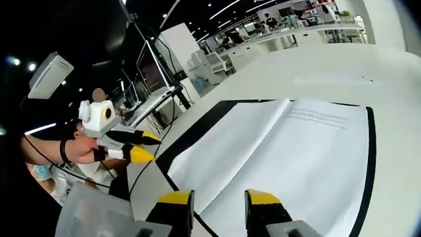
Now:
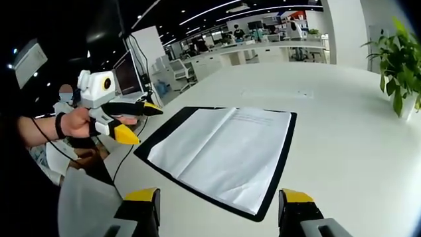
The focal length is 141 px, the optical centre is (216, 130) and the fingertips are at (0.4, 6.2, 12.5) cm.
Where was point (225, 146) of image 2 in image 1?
[284, 158]
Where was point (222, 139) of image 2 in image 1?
[278, 146]
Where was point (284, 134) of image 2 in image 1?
[366, 142]
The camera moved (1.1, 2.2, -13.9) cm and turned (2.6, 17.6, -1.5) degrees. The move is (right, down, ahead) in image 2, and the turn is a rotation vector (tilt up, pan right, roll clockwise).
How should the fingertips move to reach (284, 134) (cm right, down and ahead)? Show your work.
Match in image 1: (366, 142)
Lens distortion: too large to triangulate
Depth ≈ 31.2 cm
Right of the camera ≈ 16.4 cm
Down from the camera ≈ 0.9 cm
Offset = (right, down, depth) - fingertips = (16.4, 0.9, 31.2) - (0.4, 6.2, 12.5) = (16.0, -5.3, 18.7) cm
Between the fingers? no
